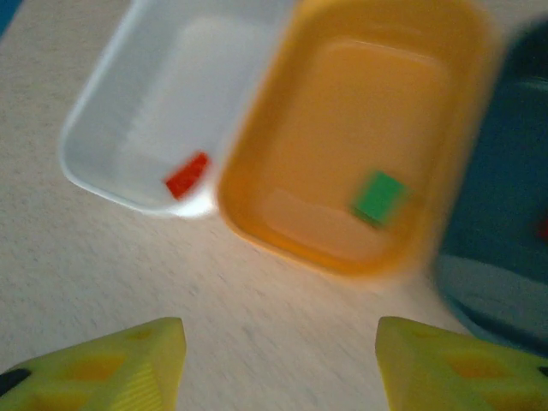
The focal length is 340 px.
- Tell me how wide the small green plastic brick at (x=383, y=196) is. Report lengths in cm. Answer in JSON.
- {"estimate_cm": 3.0}
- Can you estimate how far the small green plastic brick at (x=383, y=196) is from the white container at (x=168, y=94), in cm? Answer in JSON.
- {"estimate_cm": 25.1}
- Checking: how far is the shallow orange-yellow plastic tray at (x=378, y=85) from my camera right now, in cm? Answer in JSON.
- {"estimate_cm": 31.3}
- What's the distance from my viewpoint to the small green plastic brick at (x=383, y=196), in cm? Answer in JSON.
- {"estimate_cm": 27.8}
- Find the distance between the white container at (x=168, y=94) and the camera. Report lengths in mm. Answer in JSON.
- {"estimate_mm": 364}
